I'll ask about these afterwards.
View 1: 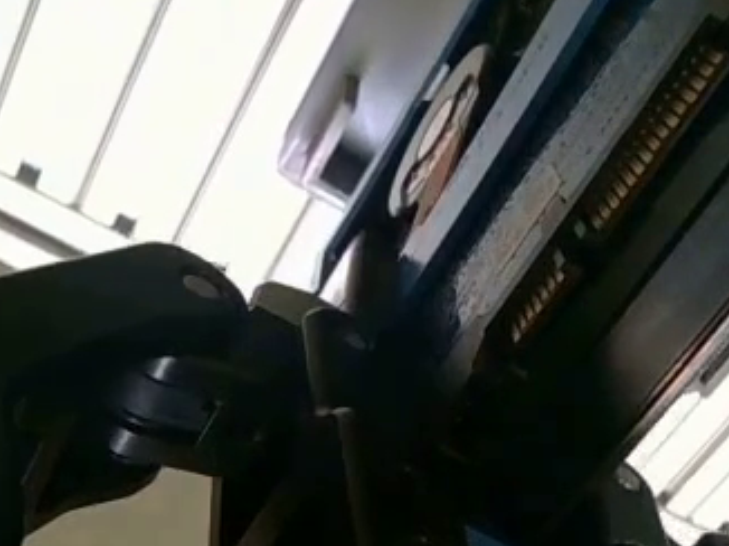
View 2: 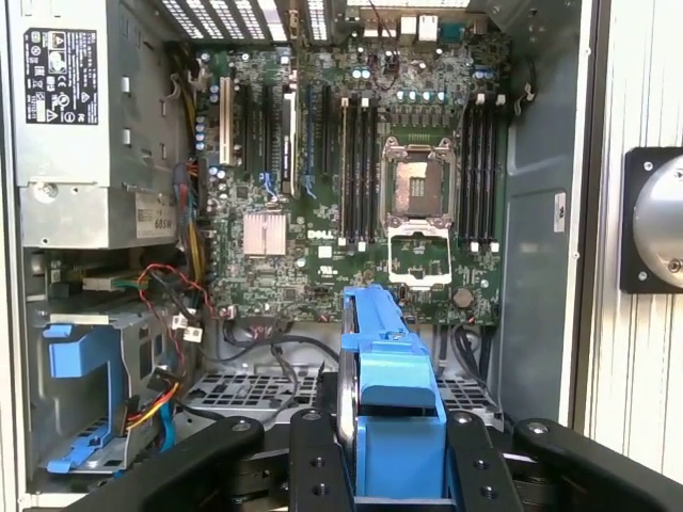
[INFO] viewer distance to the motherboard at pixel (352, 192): 43.8 cm.
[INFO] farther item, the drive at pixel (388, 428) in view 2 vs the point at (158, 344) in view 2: The point at (158, 344) in view 2.
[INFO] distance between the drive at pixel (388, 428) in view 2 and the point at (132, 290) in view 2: 36.2 cm.
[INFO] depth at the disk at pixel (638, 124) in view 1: 10.2 cm.
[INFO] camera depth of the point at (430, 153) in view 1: 17.7 cm.
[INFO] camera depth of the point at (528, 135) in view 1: 12.9 cm.
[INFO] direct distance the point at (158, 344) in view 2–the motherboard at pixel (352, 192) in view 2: 23.6 cm.
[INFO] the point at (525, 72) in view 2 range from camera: 40.1 cm.
